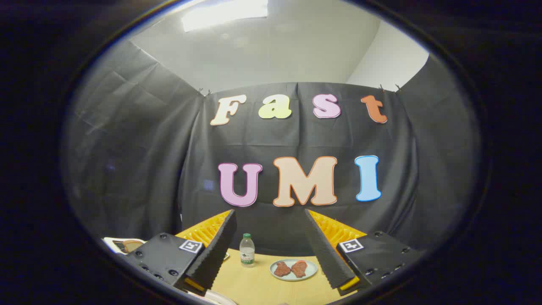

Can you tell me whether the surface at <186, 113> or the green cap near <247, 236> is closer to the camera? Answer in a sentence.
Out of the surface at <186, 113> and the green cap near <247, 236>, closest to the camera is the green cap near <247, 236>.
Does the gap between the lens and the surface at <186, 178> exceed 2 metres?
No
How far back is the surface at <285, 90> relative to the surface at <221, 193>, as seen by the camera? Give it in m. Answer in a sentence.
The depth gap between the surface at <221, 193> and the farther surface at <285, 90> is 0.182 metres.
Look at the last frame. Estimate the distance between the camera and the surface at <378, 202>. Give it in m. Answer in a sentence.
The surface at <378, 202> lies at roughly 0.613 metres from the camera.
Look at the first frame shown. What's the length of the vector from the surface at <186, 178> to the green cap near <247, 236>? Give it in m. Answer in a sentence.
As the crow flies, the surface at <186, 178> to the green cap near <247, 236> is 0.674 metres.
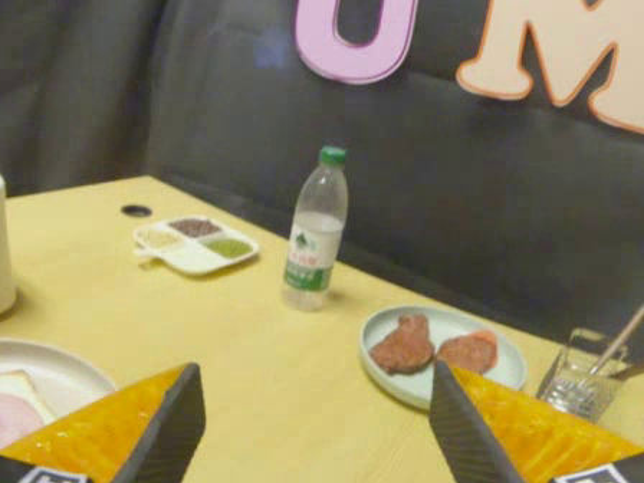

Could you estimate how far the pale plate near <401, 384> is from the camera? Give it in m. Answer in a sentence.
The range from the camera to the pale plate near <401, 384> is 0.478 metres.
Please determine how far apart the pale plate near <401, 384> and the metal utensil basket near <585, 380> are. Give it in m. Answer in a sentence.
The distance separating the pale plate near <401, 384> and the metal utensil basket near <585, 380> is roughly 0.194 metres.
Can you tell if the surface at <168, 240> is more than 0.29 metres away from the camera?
Yes
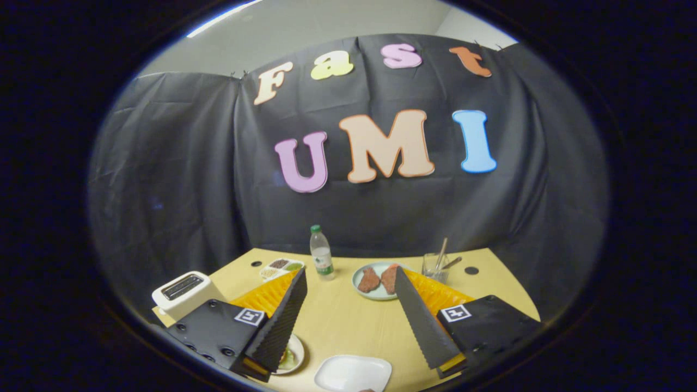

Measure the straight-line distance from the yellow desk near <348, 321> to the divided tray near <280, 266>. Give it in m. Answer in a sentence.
The vector from the yellow desk near <348, 321> to the divided tray near <280, 266> has a length of 0.381 metres.
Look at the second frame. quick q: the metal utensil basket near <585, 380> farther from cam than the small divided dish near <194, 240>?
No
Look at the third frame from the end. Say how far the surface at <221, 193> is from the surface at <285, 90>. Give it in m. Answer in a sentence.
The surface at <221, 193> and the surface at <285, 90> sit about 0.986 metres from each other.
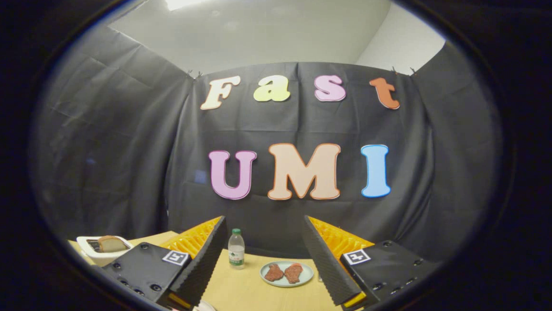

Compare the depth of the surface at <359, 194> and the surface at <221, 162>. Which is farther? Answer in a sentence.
Measured from the camera, the farther of the surface at <359, 194> and the surface at <221, 162> is the surface at <221, 162>.
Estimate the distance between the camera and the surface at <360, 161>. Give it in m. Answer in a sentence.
The camera sees the surface at <360, 161> at a depth of 0.717 metres.
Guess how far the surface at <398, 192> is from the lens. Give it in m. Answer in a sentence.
Looking through the camera, the surface at <398, 192> is about 0.632 metres away.
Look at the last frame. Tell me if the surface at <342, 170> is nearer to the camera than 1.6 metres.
Yes
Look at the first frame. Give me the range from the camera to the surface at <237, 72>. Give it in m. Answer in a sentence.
The distance from the camera to the surface at <237, 72> is 1.869 metres.
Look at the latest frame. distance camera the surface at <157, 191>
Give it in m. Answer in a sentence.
The surface at <157, 191> appears at a camera distance of 0.772 metres.
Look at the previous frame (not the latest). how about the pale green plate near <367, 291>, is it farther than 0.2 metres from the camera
Yes
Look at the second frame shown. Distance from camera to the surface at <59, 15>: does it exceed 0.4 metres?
Yes
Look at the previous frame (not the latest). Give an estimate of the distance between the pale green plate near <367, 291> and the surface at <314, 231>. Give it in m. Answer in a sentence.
Between the pale green plate near <367, 291> and the surface at <314, 231>, the distance is 0.264 metres.
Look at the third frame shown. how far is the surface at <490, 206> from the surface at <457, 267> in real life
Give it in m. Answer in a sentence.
The distance of the surface at <457, 267> from the surface at <490, 206> is about 0.335 metres.
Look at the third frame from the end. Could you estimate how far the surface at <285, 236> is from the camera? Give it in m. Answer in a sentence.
Looking through the camera, the surface at <285, 236> is about 0.927 metres away.
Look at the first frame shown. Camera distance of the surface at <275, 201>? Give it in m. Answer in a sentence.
Along the camera's viewing axis, the surface at <275, 201> is 0.723 metres out.
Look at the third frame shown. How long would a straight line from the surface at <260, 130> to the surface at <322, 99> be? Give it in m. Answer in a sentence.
As the crow flies, the surface at <260, 130> to the surface at <322, 99> is 0.399 metres.
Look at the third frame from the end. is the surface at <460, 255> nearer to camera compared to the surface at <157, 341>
No
